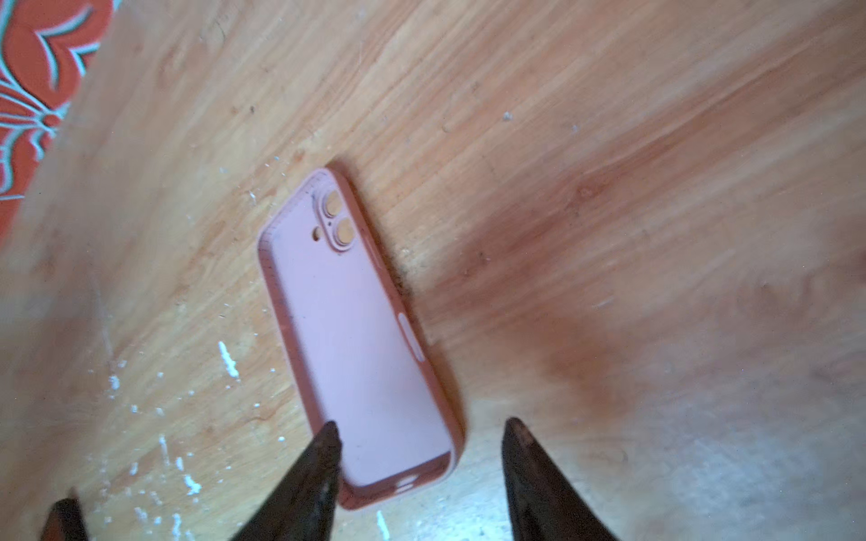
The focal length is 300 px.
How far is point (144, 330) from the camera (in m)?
0.26
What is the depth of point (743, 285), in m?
0.09
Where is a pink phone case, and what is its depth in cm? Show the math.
Location: (365, 376)
Edge pixels: (295, 193), (409, 491)
Size in pixels = sqrt((409 - 295)^2 + (491 - 193)^2) = 319 px
True size: about 15.3 cm
Distance = focal length * true size / size in pixels = 300 * 15.3 / 319 = 14.4 cm
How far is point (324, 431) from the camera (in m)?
0.09
